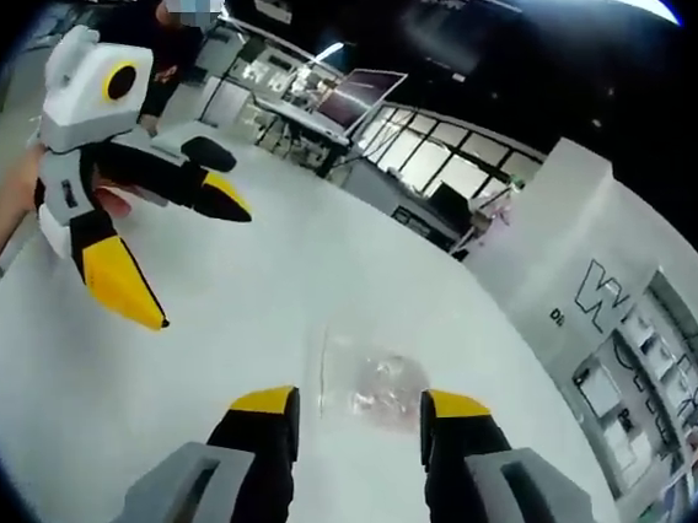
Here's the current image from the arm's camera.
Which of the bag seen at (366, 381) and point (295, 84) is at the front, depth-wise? The bag seen at (366, 381) is nearer the lens.
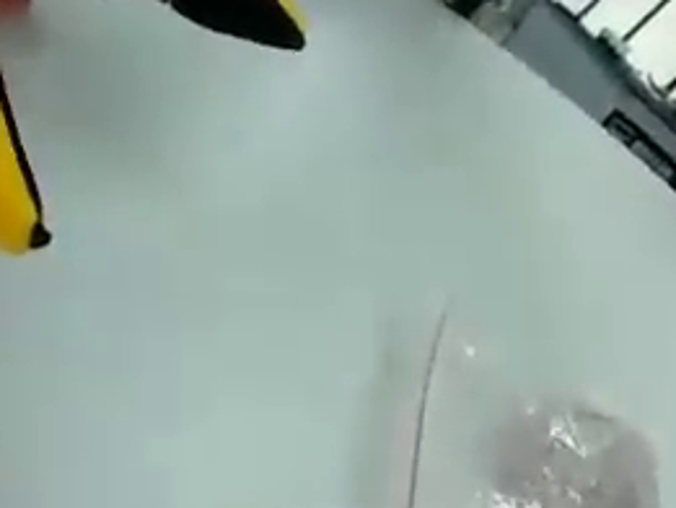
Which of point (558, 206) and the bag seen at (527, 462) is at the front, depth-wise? The bag seen at (527, 462) is nearer the lens.
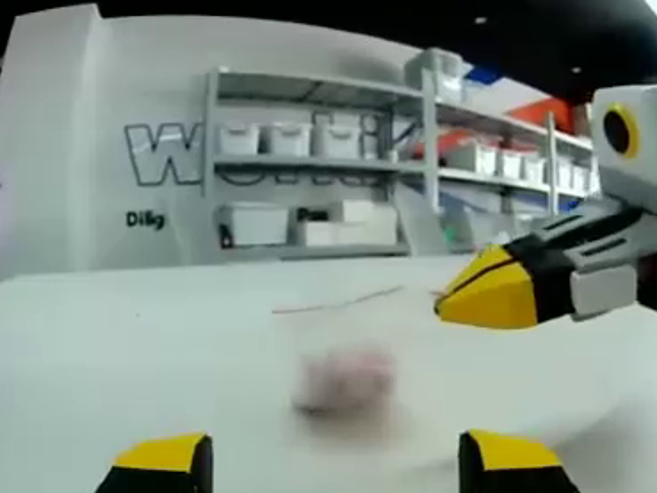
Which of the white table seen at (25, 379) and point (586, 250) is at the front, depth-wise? Point (586, 250) is nearer the lens.
